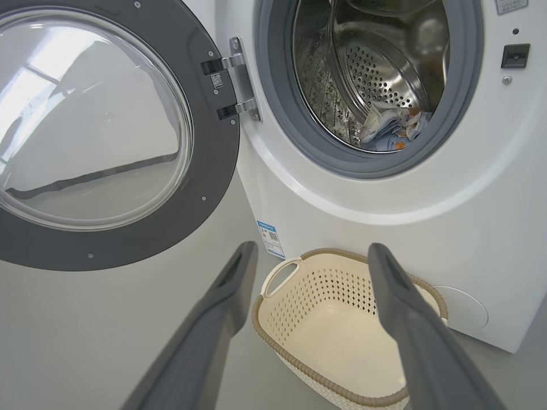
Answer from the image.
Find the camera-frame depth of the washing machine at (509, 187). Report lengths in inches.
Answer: Depth: 10.9 inches.
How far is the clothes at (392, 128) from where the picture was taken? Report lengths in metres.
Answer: Maybe 0.501 metres.
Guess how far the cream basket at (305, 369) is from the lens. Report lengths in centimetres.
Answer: I'd say 35.8 centimetres.
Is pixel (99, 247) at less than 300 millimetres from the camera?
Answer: no
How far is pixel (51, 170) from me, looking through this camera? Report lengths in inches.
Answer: Roughly 15.6 inches from the viewpoint.
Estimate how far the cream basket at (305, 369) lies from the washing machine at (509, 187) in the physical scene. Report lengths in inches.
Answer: Best guess: 12.8 inches.
